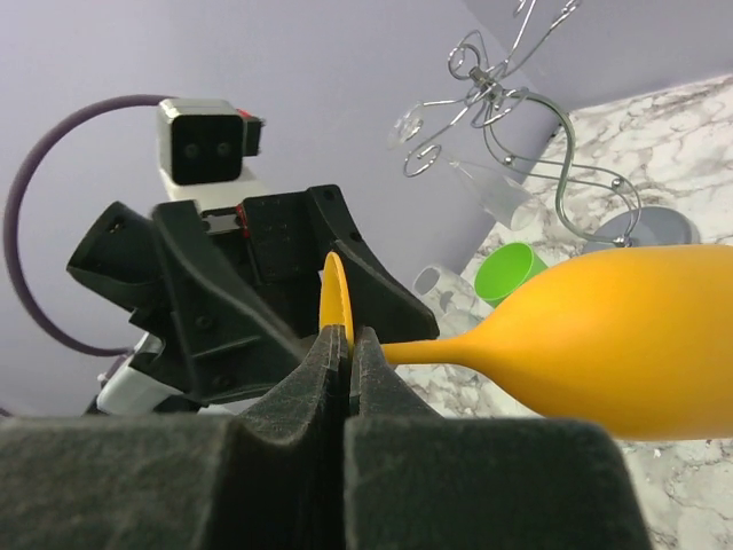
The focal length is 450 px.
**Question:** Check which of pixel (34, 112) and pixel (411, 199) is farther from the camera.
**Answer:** pixel (411, 199)

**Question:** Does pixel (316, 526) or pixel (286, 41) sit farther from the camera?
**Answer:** pixel (286, 41)

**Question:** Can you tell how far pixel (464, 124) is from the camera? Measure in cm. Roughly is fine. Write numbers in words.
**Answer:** eighty-nine centimetres

